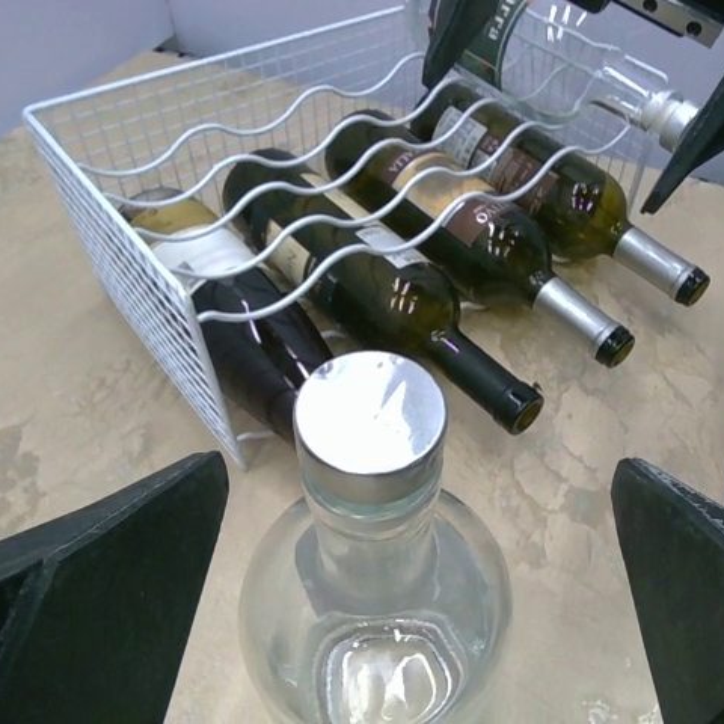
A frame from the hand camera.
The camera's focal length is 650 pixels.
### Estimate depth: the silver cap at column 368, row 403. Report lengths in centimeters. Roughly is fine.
About 14cm.

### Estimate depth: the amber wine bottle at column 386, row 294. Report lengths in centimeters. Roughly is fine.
About 41cm.

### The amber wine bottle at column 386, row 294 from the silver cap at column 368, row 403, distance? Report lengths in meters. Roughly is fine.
About 0.27m.

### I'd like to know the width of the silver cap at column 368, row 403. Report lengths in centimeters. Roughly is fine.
About 3cm.

